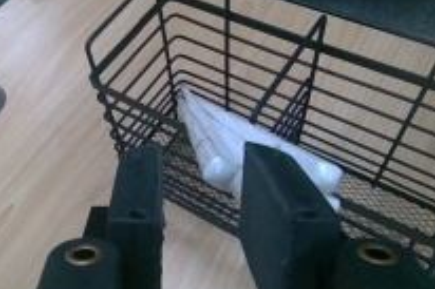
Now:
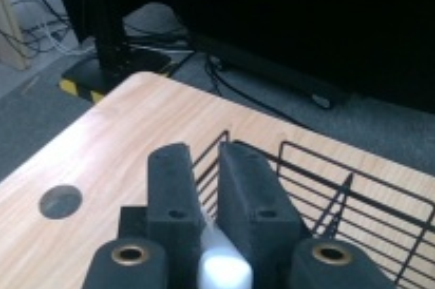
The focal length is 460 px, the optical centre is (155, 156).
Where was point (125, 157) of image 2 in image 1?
[58, 44]
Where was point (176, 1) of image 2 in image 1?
out of view
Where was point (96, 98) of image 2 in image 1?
hidden
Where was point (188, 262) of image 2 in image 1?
on the gripper
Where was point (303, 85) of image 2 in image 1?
out of view
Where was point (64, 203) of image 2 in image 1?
out of view
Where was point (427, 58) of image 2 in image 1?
out of view
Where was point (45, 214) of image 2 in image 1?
out of view
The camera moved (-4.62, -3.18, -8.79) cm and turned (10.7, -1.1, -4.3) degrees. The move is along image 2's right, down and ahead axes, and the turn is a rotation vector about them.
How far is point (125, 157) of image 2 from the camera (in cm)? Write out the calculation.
In image 1: (58, 44)
Lens distortion: small
Without the rotation = (58, 44) rotated by (-10.7, 1.1, 4.3) degrees = (75, 126)
Shift in x = 75 - 125 = -50 px
Pixels from centre = 75 - 155 = -80 px
Depth = (focal length * move right - pixels from centre * move ahead) / shift = (460 * (-4.62) - (-80) * (-8.79)) / (-50) = (-2125.2 - 703.2) / (-50) = -2828.4 / (-50) = 56.6 cm
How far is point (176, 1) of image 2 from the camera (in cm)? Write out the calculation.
In image 1: out of view, so can't triangulate
Depth by eye: about 159.5 cm
